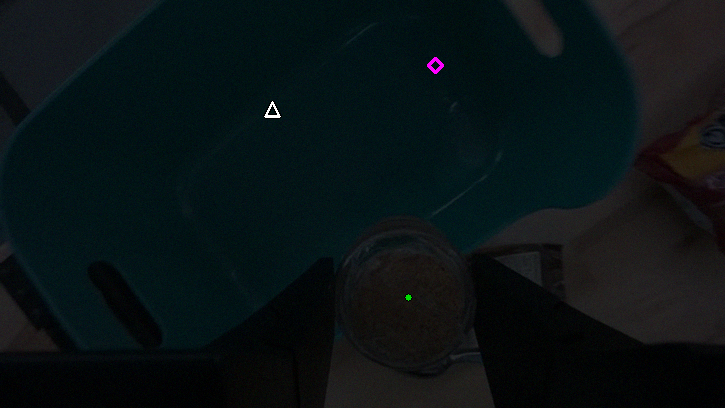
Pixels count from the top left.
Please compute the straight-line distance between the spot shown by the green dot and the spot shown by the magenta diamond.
211 mm
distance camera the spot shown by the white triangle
280 mm
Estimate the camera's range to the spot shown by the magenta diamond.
258 mm
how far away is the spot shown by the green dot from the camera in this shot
92 mm
